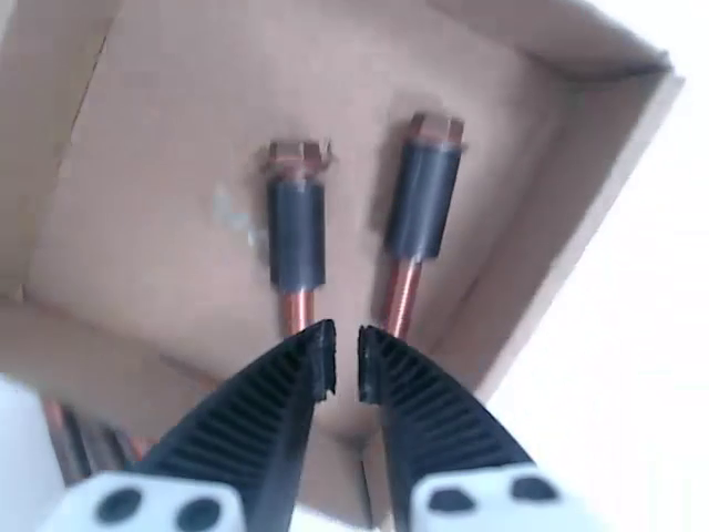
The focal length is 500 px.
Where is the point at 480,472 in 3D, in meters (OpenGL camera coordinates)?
(0.019, -0.033, -0.080)

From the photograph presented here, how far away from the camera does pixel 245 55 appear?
17.0 cm

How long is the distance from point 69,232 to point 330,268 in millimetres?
97

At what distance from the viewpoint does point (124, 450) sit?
198 millimetres

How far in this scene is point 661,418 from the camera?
202 millimetres

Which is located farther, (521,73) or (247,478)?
(521,73)

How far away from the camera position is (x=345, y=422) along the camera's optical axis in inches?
8.22

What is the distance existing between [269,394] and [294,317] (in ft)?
0.26

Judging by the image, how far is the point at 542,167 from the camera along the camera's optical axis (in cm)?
18.0

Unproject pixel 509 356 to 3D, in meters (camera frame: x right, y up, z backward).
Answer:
(0.047, -0.029, -0.162)

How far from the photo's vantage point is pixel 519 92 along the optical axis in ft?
0.57

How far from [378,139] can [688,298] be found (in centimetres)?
13.1

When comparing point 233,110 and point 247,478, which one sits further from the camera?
point 233,110

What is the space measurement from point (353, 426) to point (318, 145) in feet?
0.38

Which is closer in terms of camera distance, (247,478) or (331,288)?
(247,478)

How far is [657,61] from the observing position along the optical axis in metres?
0.14

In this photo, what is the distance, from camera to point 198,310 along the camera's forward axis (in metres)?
0.19

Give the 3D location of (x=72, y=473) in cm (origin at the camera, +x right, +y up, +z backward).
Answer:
(-11.6, -8.2, -19.8)

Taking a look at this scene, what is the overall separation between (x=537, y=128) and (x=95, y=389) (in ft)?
0.59

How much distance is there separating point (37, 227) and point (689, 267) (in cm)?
24.1

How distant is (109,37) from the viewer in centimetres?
16.6
